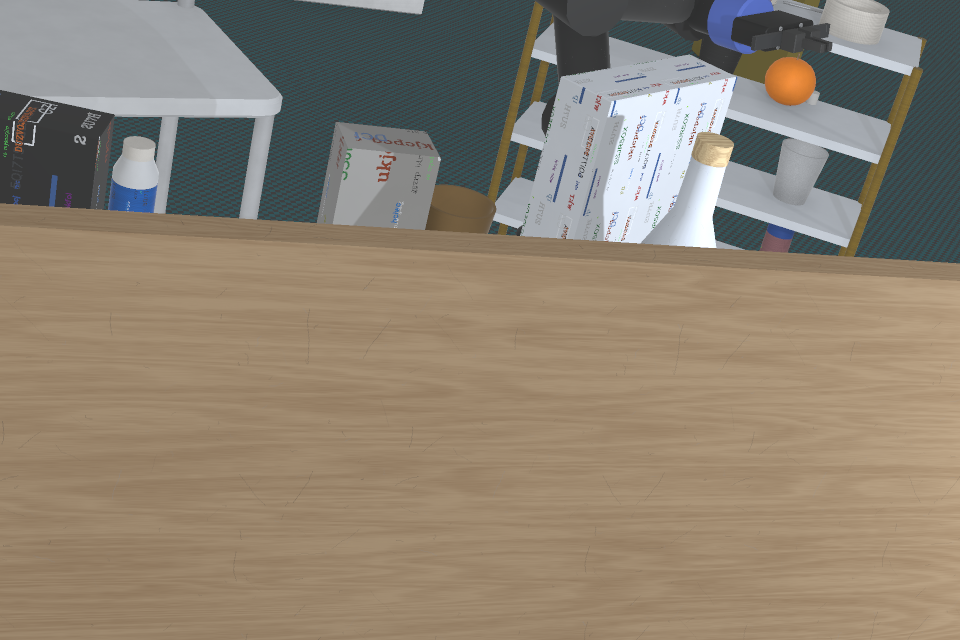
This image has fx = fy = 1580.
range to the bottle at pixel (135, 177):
1.50 meters
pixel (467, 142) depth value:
3.66 meters
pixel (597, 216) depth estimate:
1.36 meters
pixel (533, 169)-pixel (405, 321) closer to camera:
pixel (405, 321)
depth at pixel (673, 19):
1.78 meters
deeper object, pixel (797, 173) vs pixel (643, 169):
pixel (797, 173)
